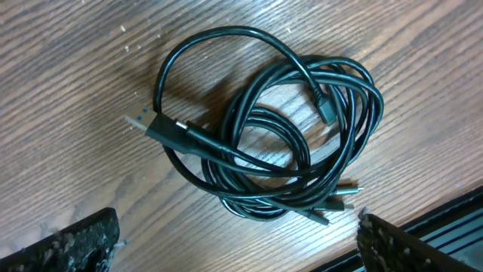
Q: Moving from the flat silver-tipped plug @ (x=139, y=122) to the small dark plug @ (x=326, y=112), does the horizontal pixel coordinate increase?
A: yes
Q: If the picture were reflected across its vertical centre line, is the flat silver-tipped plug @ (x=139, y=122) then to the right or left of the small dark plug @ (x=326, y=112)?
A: right
